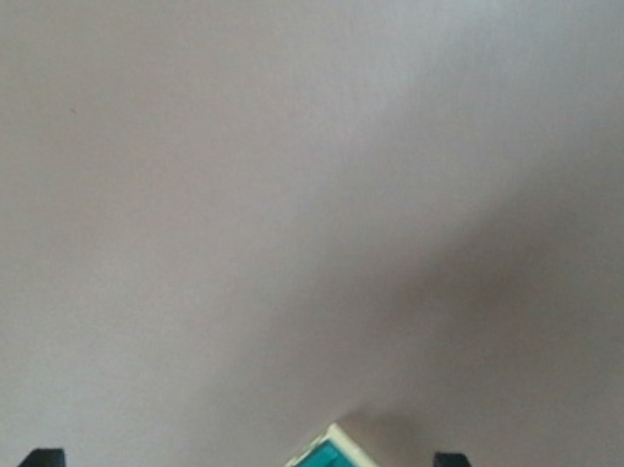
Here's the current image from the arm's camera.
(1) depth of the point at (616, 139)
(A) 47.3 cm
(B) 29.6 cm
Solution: B
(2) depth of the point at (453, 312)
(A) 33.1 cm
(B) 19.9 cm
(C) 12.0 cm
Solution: A
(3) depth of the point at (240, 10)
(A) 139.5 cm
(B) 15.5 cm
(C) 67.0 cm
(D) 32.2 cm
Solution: D
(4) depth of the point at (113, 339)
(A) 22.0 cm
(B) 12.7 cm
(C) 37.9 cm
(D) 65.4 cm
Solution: C
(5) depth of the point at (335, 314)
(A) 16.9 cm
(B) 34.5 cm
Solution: B
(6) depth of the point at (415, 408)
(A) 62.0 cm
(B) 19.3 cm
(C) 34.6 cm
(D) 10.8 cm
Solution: C
